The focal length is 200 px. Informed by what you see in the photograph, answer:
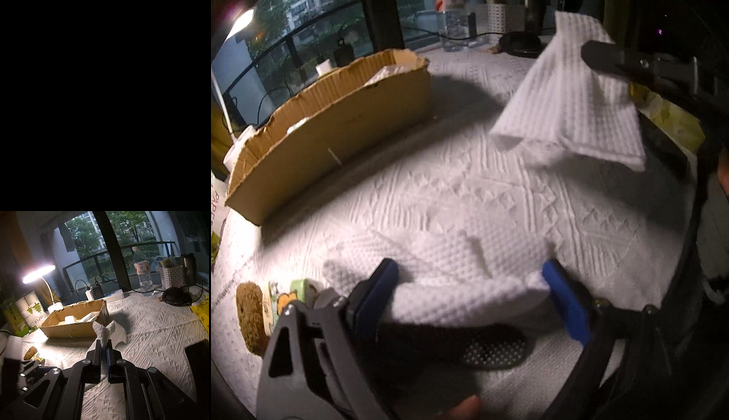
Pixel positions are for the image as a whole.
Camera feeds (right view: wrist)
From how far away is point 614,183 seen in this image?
0.476ft

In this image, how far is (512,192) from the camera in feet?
0.474

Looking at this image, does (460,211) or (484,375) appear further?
(460,211)

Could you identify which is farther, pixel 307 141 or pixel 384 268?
pixel 307 141

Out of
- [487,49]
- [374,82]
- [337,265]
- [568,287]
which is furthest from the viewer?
[487,49]

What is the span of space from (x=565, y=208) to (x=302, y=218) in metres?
0.233

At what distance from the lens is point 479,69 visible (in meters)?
0.263

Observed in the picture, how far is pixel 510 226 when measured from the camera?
5.14 inches

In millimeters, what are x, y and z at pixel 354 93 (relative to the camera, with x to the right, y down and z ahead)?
(-91, -91, 119)

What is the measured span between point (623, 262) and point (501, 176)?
0.387 ft

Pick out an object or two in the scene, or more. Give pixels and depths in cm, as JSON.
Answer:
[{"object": "crumpled white waffle cloth", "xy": [457, 259], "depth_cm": 11.1}, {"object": "torn cardboard box", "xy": [341, 129], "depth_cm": 13.8}]

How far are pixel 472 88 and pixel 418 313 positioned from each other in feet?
0.834

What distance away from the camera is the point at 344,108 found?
12.4cm

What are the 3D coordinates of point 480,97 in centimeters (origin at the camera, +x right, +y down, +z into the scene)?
(1.5, -13.5, 21.3)

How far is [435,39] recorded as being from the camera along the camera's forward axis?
0.388 metres

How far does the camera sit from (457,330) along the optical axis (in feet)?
0.306

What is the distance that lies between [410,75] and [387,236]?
0.133 metres

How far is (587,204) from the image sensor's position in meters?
0.136
